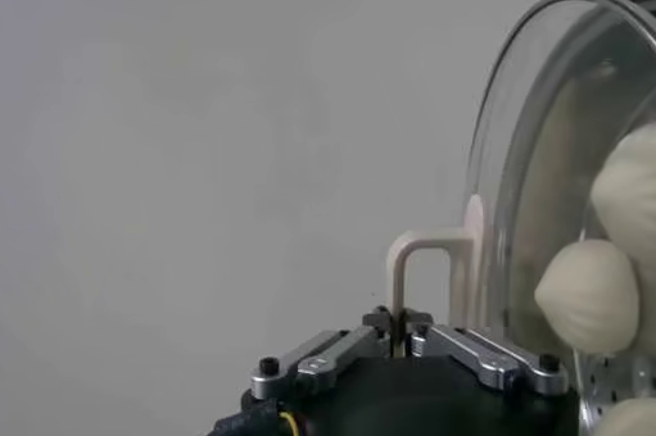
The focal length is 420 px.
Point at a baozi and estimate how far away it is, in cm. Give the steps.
Location: (588, 289)
Edge pixels: (586, 240), (586, 352)
Size in pixels = 352 − 240 = 112 px
Real size ≈ 7.5 cm
Depth = focal length × real size / size in pixels = 420 × 7.5 / 112 = 28.1 cm
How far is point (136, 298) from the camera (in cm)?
58.1
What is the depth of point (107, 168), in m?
0.566
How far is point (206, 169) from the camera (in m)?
0.564
